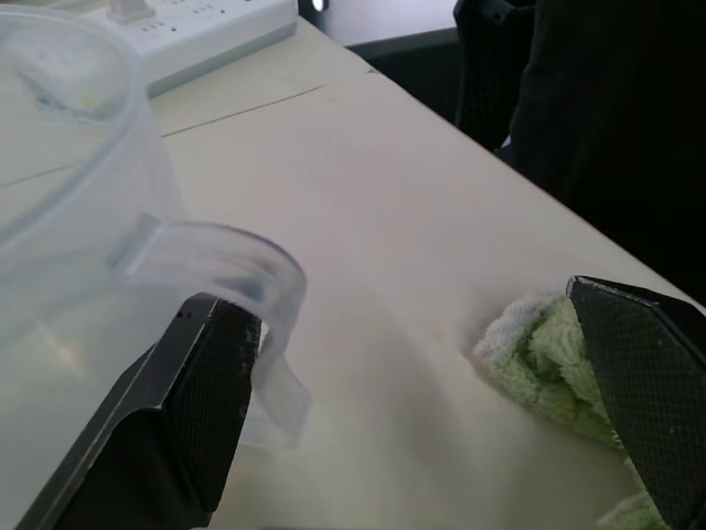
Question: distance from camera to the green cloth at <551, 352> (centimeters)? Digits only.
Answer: 12.1

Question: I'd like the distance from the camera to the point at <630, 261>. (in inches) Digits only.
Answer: 7.3

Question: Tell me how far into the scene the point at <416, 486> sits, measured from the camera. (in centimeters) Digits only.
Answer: 12.3

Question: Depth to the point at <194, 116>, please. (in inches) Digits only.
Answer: 10.3

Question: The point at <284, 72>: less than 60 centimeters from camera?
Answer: Yes.

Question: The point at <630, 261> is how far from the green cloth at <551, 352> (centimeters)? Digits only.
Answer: 9.5

